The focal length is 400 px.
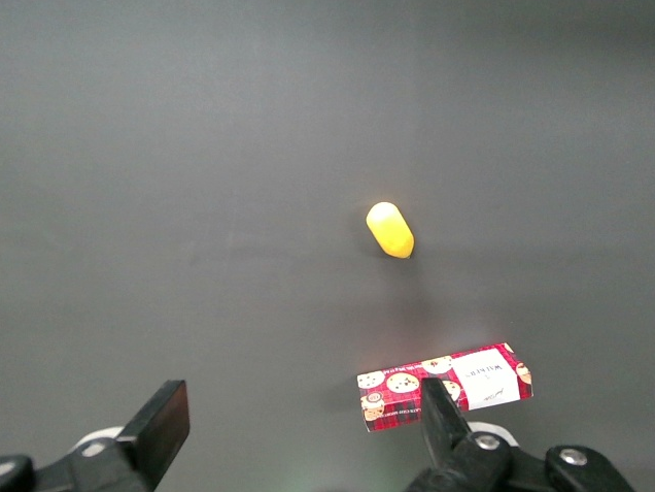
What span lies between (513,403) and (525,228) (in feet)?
0.94

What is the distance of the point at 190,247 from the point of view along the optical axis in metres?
0.59

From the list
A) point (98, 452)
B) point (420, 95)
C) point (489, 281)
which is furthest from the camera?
point (489, 281)

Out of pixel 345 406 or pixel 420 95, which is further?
pixel 345 406

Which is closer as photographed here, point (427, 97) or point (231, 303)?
point (427, 97)

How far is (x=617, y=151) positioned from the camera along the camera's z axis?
1.827ft

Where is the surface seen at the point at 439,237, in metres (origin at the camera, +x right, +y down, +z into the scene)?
(0.163, -0.012, 0.581)

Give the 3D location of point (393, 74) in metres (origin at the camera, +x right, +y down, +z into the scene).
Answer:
(0.089, -0.228, 0.534)

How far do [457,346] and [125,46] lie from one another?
0.63 m

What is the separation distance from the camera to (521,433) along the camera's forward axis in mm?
674

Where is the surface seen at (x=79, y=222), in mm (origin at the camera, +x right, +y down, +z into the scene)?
(-359, -34, 579)

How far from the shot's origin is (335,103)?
54.1 cm

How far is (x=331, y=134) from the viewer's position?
1.804 feet

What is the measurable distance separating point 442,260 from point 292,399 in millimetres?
320

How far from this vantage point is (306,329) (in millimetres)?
610

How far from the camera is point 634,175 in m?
0.56

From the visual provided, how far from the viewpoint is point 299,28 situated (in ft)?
1.71

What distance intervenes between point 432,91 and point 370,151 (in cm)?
11.3

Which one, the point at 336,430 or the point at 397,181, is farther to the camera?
the point at 336,430

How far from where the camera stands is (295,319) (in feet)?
1.99

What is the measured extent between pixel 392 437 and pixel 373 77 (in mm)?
552

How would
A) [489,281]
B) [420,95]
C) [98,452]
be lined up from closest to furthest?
1. [98,452]
2. [420,95]
3. [489,281]

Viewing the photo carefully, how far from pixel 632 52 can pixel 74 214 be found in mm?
800
